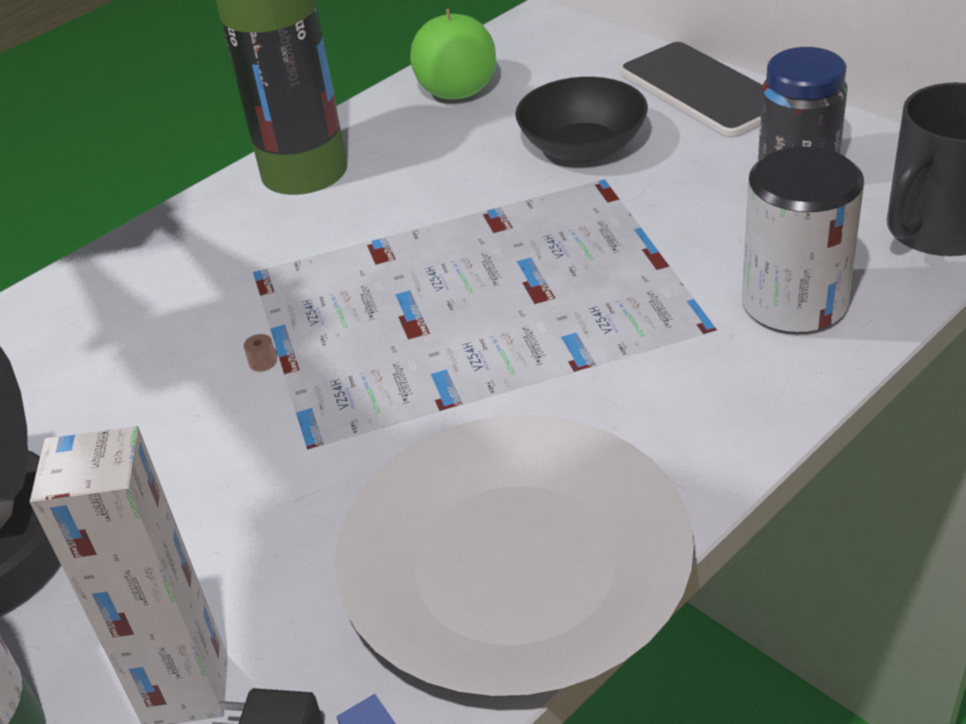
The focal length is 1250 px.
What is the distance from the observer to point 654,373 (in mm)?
850

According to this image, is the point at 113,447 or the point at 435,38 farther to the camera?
the point at 435,38

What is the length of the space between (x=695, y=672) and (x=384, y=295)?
0.908 meters

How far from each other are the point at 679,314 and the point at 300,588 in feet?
1.105

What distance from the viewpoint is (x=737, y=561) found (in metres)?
1.581

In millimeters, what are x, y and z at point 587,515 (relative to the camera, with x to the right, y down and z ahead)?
(63, 93, 757)

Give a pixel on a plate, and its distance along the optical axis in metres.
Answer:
(513,555), 0.739 metres

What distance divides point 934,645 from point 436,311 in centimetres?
79.3

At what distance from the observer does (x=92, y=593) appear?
60.1cm

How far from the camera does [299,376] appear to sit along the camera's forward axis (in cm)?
88.2

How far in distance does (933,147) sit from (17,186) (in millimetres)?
2276

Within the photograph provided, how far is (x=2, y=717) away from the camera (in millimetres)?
636

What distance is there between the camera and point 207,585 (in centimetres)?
74.9

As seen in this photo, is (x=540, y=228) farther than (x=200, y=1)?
No

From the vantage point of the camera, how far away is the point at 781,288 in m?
0.841

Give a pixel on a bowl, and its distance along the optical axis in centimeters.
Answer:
[581,117], 109.2 centimeters

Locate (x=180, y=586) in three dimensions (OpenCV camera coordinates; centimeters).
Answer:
(-15.1, 11.3, 62.5)

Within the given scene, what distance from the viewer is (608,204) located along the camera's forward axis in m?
1.002

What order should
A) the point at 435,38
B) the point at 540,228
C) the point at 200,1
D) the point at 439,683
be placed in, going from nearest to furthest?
1. the point at 439,683
2. the point at 540,228
3. the point at 435,38
4. the point at 200,1
